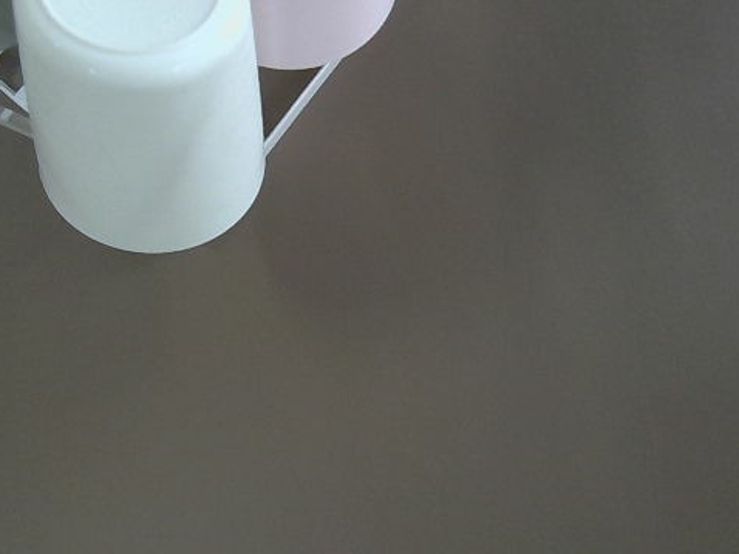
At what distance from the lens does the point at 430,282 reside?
0.33 metres

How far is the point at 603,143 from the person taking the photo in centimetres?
33.0

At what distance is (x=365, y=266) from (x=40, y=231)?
155 mm

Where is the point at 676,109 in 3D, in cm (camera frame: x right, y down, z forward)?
(13.7, -7.5, 33.0)

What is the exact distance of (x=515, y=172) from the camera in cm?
33.1

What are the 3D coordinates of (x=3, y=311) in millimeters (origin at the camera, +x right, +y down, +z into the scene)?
(-175, 17, 334)

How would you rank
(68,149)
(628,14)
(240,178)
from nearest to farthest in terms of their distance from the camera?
(68,149) → (240,178) → (628,14)

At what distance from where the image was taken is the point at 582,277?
1.086ft

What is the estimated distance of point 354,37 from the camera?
0.800 feet

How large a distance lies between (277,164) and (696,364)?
0.21 metres

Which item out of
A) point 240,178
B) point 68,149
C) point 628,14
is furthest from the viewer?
point 628,14

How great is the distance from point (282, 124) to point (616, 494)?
225 millimetres

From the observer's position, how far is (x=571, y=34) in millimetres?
330

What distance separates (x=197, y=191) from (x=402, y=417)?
0.16 m

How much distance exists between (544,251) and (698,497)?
0.13 meters

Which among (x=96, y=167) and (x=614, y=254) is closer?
(x=96, y=167)

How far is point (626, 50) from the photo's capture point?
330 millimetres

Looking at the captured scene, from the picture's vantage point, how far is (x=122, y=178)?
20.5 centimetres

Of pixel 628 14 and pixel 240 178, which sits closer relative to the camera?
pixel 240 178

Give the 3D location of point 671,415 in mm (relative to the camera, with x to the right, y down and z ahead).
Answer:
(135, 62, 331)

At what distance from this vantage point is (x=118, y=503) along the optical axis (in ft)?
1.10

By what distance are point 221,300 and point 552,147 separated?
16.7cm

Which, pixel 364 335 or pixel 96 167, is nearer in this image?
pixel 96 167
